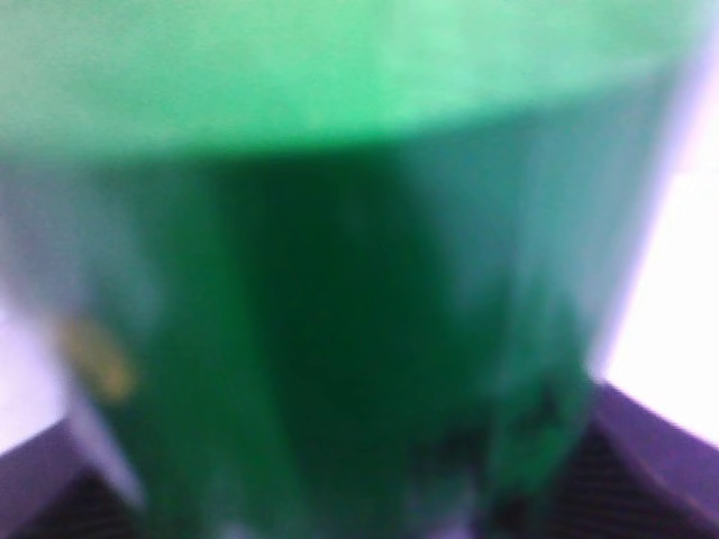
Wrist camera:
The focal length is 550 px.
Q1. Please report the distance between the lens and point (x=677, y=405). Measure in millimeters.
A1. It's 161 mm away.

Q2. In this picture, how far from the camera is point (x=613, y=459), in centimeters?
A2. Maybe 7.0 cm.

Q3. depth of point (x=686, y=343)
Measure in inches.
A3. I'd say 7.0 in.

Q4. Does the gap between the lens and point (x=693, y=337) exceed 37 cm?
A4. No.

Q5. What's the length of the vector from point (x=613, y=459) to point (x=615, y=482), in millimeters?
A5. The distance is about 3 mm.

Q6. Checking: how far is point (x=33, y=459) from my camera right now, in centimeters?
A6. Around 7.3 cm.

